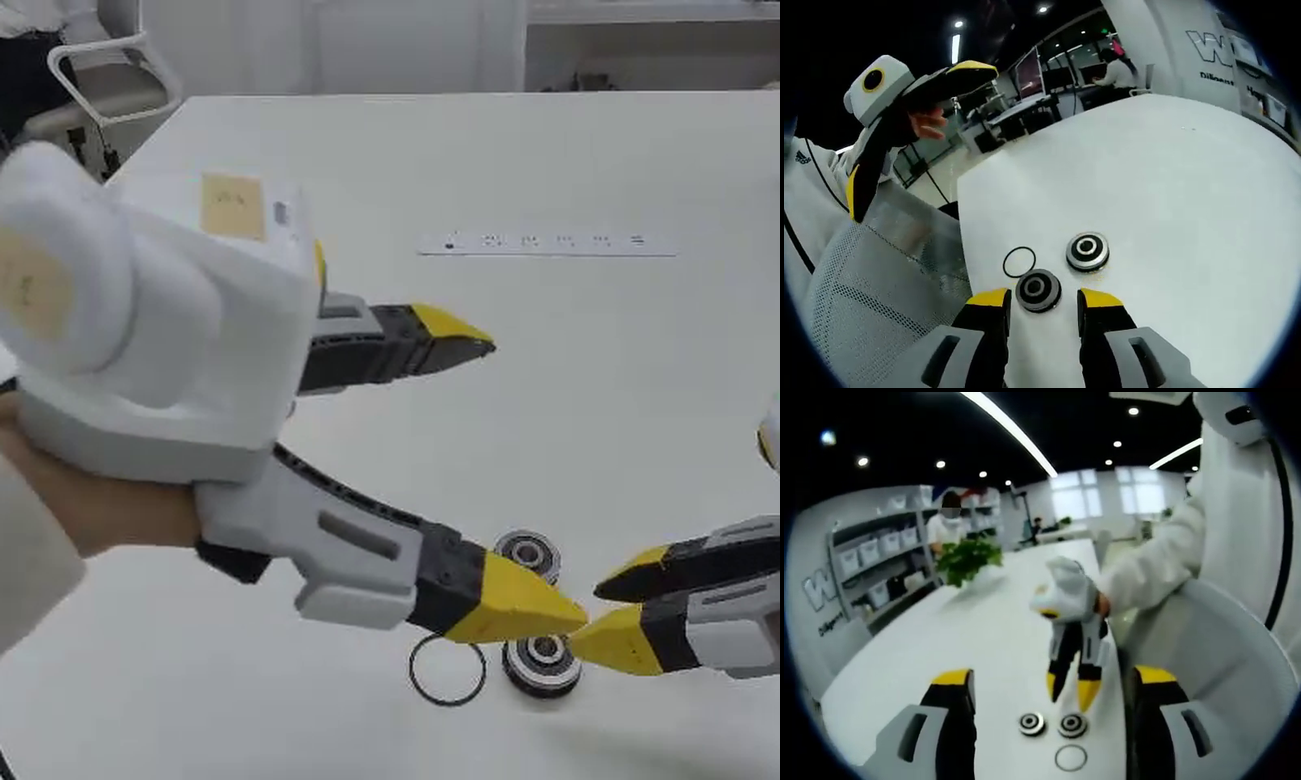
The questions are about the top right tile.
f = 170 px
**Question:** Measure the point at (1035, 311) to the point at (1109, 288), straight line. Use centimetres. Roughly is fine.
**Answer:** About 7 cm

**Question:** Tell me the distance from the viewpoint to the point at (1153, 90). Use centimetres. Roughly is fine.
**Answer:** About 138 cm

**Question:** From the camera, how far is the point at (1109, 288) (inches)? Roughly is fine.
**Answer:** About 5 in

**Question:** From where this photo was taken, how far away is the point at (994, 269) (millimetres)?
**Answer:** About 196 mm

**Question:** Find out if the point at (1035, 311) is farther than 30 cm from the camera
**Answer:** No

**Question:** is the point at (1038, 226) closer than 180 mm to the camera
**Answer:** No

